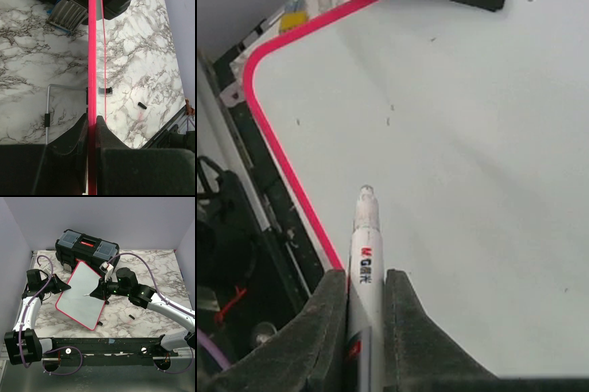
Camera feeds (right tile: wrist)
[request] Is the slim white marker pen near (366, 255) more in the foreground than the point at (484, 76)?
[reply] Yes.
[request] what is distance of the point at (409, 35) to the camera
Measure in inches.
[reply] 9.9 inches.
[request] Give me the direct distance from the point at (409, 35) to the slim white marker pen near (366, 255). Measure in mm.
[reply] 142 millimetres.
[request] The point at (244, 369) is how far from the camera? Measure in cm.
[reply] 8.0 centimetres.
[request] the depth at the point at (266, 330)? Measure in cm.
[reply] 47.7 centimetres.
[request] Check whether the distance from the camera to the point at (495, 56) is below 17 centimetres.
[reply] No.
